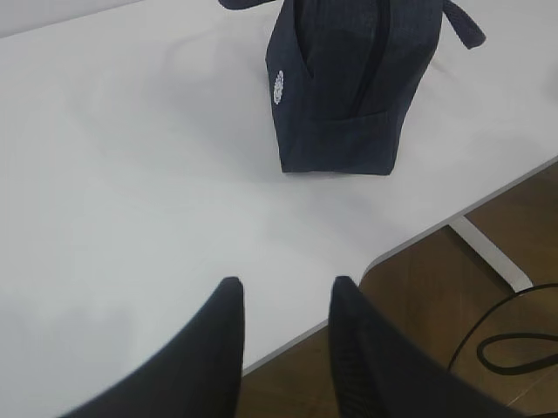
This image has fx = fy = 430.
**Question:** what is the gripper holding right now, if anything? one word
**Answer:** nothing

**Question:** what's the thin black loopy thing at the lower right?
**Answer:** a cable

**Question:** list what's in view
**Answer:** dark bag, white table, black cable, brown floor, gripper fingers

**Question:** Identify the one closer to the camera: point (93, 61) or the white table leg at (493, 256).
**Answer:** The closer one is point (93, 61).

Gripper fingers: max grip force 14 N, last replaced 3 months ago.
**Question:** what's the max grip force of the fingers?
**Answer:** The fingers' max grip force is 14 N.

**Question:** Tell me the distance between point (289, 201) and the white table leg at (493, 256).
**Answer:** Close to 0.935 m.

